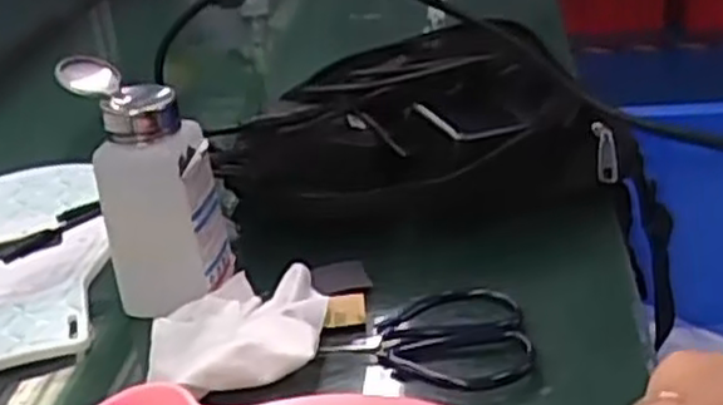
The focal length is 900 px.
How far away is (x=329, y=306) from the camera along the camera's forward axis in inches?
19.75

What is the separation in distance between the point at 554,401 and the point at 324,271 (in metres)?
0.17

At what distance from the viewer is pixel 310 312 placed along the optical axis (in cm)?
47.7

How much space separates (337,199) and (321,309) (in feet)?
0.27

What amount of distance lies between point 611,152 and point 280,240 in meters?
0.23

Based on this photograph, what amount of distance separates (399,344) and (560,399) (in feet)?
0.29

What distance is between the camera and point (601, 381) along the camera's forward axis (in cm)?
44.6

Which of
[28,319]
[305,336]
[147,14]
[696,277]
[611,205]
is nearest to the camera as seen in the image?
[305,336]

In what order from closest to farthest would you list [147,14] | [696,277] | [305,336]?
1. [305,336]
2. [696,277]
3. [147,14]

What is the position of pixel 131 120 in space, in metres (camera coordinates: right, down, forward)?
(-0.119, -0.042, 0.467)

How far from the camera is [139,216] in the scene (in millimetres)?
490

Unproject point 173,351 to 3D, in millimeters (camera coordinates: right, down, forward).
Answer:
(-97, 78, 466)

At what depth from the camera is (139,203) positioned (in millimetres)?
485

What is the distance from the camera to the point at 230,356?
1.459ft

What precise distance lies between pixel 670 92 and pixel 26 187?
94.62 inches

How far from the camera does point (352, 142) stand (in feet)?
1.91

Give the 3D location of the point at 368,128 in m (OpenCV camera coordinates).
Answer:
(0.005, -0.050, 0.607)

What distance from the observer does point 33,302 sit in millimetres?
535

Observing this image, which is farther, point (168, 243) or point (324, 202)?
point (324, 202)

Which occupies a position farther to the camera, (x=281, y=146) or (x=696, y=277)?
(x=696, y=277)

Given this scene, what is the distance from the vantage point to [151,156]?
0.47 m

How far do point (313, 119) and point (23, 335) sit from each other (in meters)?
0.22

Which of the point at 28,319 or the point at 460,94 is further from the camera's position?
the point at 460,94
